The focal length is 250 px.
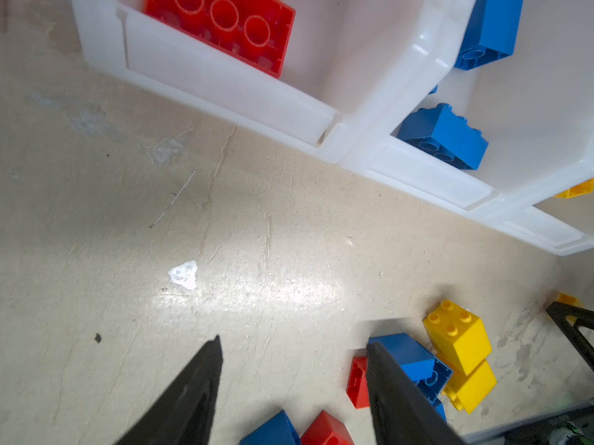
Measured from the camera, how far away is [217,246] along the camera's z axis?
15.8 cm

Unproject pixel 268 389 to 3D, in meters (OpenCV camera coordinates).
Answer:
(-0.022, 0.117, 0.191)

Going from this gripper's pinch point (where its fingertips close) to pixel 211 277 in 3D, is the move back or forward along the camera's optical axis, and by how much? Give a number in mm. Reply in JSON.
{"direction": "forward", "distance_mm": 65}

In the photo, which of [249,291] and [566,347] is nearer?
[249,291]

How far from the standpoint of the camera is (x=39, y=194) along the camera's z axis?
0.408 ft

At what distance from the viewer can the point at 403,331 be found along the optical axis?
0.226m

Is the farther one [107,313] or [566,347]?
[566,347]

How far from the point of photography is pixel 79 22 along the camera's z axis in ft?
0.281

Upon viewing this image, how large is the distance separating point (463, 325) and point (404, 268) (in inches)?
2.45

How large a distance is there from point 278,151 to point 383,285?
0.435 feet

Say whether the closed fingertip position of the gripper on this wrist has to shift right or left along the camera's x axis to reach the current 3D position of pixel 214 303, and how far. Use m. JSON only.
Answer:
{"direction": "left", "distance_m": 0.052}

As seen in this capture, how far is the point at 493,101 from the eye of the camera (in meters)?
0.180

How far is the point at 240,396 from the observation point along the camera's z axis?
0.184 m

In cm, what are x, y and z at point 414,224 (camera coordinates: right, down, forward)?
(9.6, 0.1, 20.7)

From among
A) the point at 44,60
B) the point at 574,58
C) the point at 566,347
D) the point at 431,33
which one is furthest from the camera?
the point at 566,347

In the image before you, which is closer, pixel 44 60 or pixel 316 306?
pixel 44 60

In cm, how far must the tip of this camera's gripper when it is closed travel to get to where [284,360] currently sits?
10.7

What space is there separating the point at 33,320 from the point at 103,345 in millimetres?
36

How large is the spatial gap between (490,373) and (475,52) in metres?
0.243

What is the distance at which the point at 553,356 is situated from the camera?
0.318m

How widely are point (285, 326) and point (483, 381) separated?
0.184 meters

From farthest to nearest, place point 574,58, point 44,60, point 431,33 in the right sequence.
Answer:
point 574,58, point 44,60, point 431,33

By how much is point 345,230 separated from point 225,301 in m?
0.096

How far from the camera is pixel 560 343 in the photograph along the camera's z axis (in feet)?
1.044

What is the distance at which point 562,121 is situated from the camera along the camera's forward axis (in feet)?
0.471

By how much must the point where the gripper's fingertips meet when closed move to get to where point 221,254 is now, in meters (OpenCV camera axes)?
(-0.046, -0.029, 0.065)

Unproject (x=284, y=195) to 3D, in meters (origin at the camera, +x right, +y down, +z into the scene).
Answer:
(-0.009, -0.017, 0.166)
